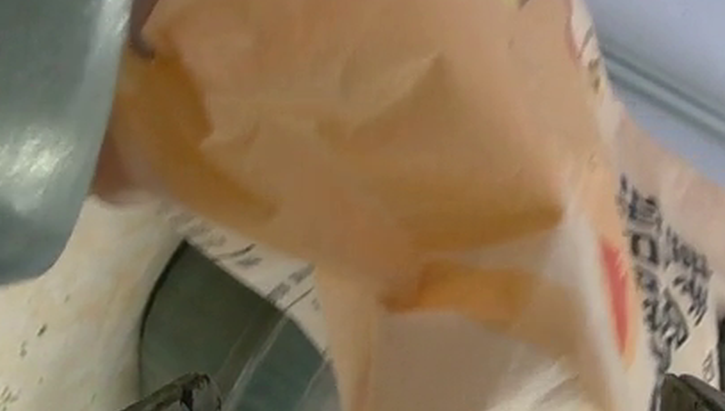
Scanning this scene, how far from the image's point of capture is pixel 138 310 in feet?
1.238

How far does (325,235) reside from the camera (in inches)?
5.37

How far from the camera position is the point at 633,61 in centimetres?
89.5

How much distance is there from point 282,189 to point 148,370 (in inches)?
11.47

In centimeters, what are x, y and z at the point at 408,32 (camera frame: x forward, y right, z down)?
(12.7, 0.8, -2.7)

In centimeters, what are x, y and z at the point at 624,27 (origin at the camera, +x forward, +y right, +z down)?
(85.8, 29.3, -19.8)

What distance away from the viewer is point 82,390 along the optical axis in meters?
0.360

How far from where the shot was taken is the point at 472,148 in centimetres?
13.2

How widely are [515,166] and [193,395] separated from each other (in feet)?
0.223

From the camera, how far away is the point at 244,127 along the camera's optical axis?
0.128 m

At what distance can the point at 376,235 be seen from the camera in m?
0.138

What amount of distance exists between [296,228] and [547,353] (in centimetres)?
5.1

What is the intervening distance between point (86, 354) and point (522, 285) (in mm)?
259

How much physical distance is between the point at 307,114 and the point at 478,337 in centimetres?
4.9

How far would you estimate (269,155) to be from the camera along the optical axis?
0.130m

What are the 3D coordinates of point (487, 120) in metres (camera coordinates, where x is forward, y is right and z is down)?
(0.131, 0.021, -0.014)

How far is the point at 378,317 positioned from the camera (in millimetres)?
140
